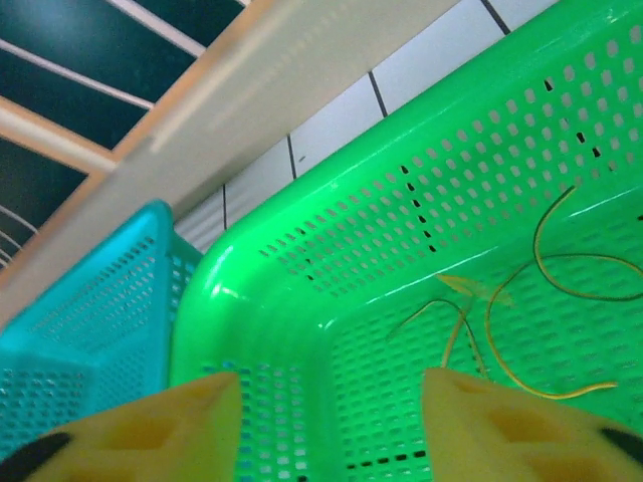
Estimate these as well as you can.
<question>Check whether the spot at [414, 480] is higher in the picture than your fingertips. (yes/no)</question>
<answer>No</answer>
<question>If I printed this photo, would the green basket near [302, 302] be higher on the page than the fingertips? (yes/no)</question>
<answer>Yes</answer>
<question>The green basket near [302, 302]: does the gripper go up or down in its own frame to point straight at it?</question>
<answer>Down</answer>
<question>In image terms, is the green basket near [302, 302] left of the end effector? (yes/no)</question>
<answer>Yes</answer>
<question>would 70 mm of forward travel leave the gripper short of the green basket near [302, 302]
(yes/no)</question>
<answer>Yes</answer>
